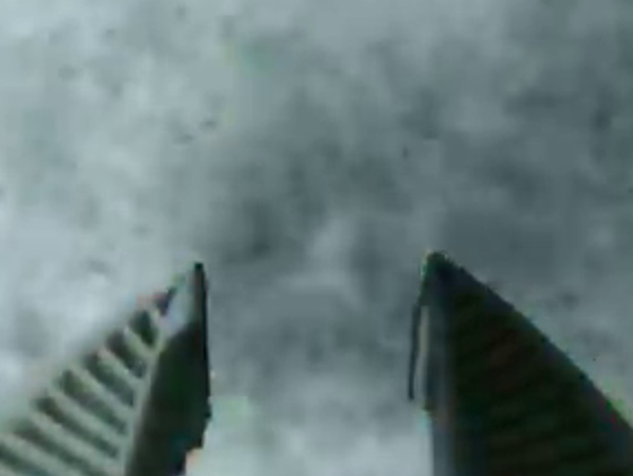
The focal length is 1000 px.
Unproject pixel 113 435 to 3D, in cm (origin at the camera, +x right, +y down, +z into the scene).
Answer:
(-1.9, 1.9, 9.6)

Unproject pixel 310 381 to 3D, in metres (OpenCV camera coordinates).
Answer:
(-0.001, 0.019, 0.130)

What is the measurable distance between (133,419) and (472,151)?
51 millimetres

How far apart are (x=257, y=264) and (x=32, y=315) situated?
0.03m

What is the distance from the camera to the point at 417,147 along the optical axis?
121 mm

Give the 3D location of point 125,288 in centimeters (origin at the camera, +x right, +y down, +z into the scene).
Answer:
(-2.5, 0.7, 12.8)

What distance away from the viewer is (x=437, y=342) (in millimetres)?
112

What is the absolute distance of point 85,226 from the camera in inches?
4.98

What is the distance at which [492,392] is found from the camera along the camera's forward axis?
0.336ft

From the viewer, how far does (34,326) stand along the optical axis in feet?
0.43

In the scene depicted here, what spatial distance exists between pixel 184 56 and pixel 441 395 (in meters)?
0.05

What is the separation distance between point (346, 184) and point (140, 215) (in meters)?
0.03

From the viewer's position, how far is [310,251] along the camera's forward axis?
0.412 ft

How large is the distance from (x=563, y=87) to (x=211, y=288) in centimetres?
5.0

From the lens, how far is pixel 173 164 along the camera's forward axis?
0.12m

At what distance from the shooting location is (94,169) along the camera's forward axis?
124 mm

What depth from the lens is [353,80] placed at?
11.9 centimetres

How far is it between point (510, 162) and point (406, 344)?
1.05 inches
